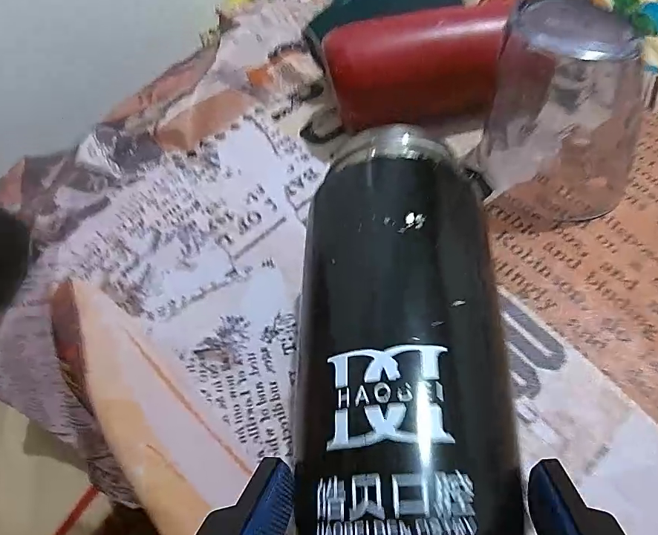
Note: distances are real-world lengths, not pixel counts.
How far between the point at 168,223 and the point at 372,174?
0.152 meters

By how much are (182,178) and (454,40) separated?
0.173 meters

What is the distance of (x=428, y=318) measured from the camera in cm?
11.1

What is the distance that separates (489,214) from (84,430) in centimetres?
33.8

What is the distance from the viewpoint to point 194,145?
17.12 inches

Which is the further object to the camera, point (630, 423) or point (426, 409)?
point (630, 423)

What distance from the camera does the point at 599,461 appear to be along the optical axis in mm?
127

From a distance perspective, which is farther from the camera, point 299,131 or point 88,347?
point 299,131

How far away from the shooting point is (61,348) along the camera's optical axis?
234 millimetres

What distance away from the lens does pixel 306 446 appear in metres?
0.106

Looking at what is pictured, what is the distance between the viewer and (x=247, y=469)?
159 millimetres

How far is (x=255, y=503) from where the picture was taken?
8.8cm

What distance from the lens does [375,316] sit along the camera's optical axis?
0.365 feet

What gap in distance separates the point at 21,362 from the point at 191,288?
25.5cm

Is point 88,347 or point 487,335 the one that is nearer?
point 487,335

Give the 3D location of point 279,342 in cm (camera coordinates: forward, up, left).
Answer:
(18.6, -3.0, 2.0)

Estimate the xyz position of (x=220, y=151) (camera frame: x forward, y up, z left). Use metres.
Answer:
(0.277, 0.073, 0.068)

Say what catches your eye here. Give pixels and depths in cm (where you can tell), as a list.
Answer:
- black flask (405,339): 10.7 cm
- clear glass (569,117)
